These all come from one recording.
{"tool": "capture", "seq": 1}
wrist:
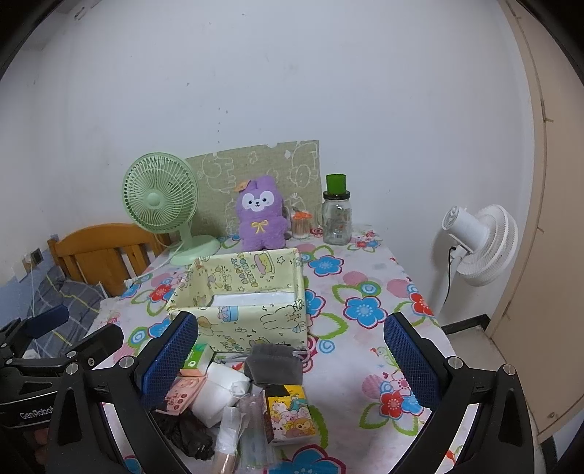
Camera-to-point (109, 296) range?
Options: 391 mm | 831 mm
831 mm
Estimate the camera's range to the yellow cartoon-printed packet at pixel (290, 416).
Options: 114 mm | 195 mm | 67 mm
195 mm
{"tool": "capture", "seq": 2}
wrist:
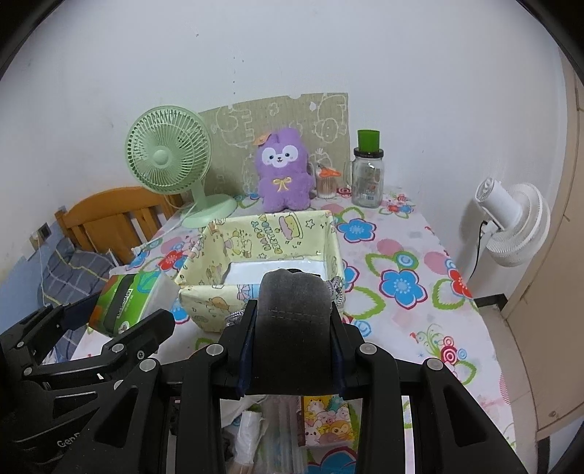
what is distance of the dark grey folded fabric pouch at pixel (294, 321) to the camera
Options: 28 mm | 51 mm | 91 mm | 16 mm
91 mm
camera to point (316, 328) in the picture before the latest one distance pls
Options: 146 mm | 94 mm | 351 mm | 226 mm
351 mm
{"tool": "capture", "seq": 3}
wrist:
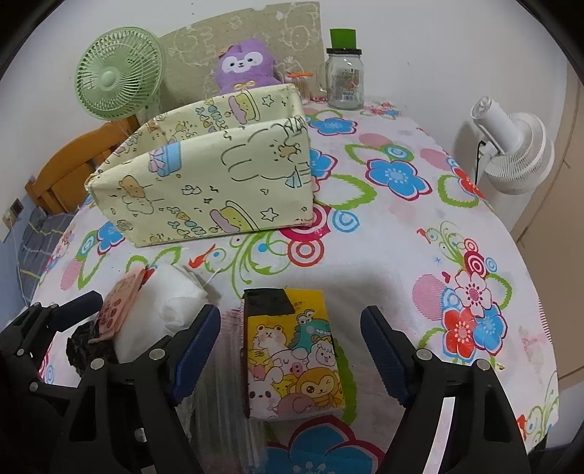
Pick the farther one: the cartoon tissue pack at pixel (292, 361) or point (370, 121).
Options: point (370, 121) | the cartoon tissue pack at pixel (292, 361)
point (370, 121)
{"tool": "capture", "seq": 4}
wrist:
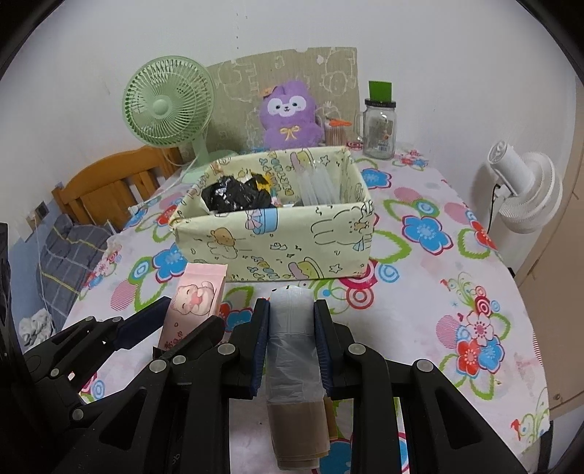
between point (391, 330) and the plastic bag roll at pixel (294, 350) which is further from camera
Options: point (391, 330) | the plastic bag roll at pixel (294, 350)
point (391, 330)
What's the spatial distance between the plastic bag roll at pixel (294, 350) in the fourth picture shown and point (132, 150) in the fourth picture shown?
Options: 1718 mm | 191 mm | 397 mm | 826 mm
826 mm
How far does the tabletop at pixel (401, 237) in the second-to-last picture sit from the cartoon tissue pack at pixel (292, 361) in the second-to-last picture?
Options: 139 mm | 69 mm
139 mm
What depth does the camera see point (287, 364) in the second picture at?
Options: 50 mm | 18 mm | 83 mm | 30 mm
83 mm
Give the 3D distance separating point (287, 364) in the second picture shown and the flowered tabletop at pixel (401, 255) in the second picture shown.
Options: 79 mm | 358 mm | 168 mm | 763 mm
358 mm
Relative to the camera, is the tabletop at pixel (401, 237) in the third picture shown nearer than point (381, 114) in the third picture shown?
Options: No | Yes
Yes
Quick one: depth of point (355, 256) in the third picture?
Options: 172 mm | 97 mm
172 mm
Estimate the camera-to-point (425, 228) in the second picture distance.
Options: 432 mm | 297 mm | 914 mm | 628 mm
432 mm
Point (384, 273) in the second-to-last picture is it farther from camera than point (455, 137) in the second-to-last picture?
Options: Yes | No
No
